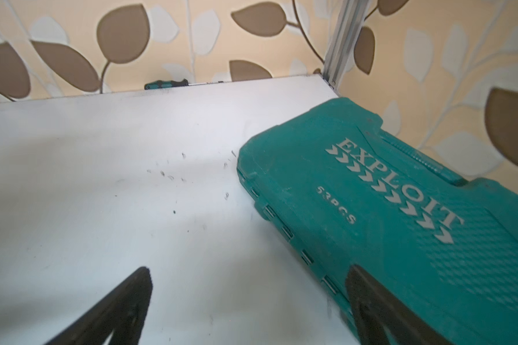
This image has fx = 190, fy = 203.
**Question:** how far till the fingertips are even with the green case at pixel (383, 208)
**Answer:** 7.5 centimetres forward.

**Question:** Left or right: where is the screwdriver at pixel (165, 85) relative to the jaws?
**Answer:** left

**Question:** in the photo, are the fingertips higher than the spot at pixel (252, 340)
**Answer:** Yes.

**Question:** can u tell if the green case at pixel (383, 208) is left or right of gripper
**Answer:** Right, as far as I can tell.

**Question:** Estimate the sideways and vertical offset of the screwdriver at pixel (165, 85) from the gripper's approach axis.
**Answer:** You'd move 16.9 centimetres left and 5.2 centimetres up.

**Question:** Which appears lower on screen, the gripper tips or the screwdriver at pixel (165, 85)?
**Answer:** The gripper tips are lower in the 2D image.

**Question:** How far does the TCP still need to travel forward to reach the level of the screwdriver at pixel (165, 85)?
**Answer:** It's 37.0 centimetres.

